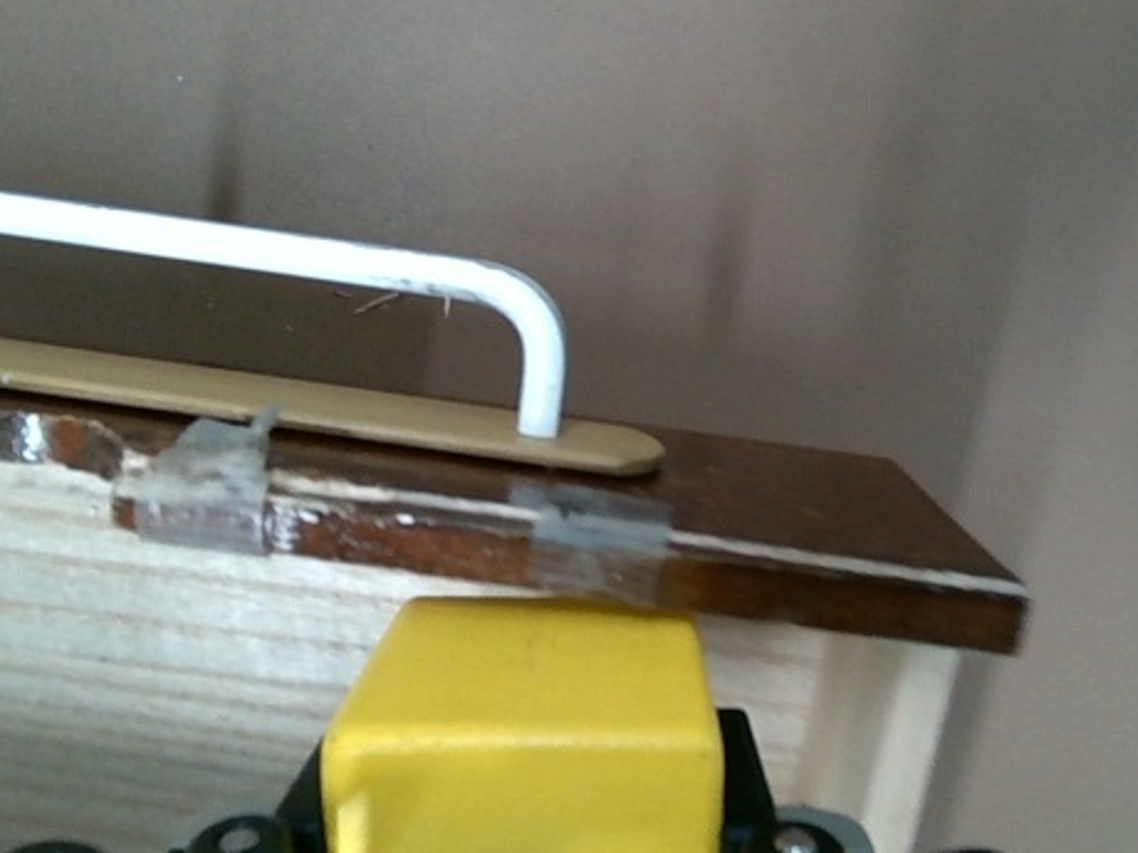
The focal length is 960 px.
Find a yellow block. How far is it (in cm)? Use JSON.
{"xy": [520, 765], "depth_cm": 12.4}
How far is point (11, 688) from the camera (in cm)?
24.2
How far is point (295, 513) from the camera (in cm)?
14.8
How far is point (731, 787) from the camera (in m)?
0.129
